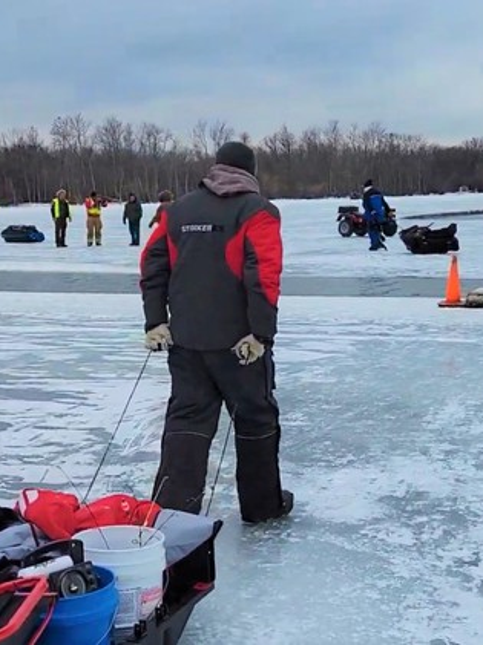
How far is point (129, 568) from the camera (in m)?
2.811
